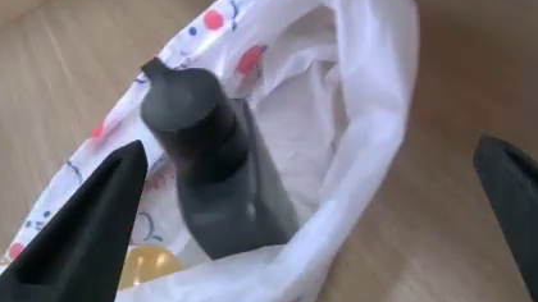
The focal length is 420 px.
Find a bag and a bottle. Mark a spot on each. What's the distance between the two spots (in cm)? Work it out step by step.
Bag: pixel (304, 40), depth ~ 30.8 cm
Bottle: pixel (238, 213), depth ~ 17.6 cm
Difference in the image plane ~ 12.1 cm
Depth difference = 30.8 - 17.6 = 13.2 cm
Distance = sqrt(difference in the image plane**2 + depth difference**2) = sqrt(12.1**2 + 13.2**2) = 17.9 cm
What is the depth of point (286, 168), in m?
0.279
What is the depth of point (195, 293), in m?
0.175
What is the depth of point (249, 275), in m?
0.178
